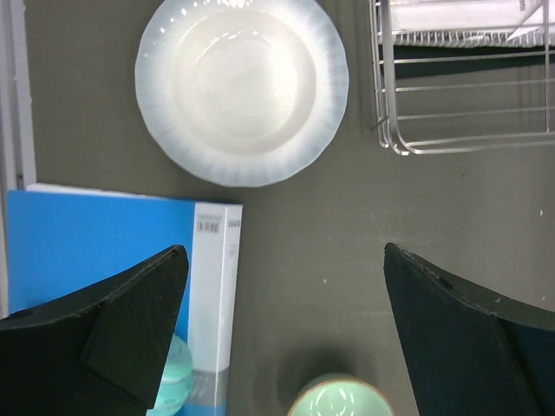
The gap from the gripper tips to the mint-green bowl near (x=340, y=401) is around 29.5 cm.
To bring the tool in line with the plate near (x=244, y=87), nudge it left.
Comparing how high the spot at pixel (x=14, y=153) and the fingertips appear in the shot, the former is higher.
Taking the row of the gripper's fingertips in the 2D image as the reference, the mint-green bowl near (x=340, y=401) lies below it.
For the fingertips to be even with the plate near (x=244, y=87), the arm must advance 24.6 cm.
